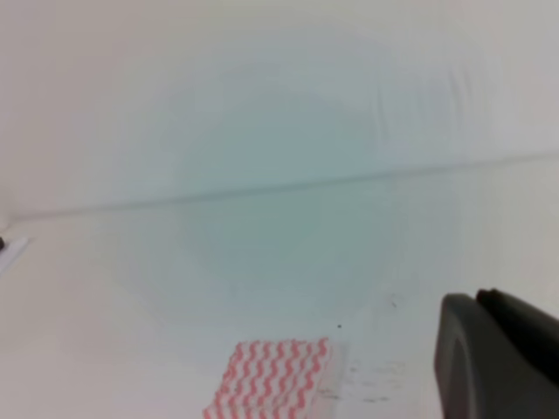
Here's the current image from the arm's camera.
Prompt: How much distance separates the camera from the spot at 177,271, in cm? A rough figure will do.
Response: ~69 centimetres

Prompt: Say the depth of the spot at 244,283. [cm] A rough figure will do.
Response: ~62 centimetres

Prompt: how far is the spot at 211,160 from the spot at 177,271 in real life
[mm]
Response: ~205 millimetres

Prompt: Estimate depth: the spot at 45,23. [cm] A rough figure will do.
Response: ~74 centimetres

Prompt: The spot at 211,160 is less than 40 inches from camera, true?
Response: Yes

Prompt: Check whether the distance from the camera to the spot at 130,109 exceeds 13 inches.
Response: Yes

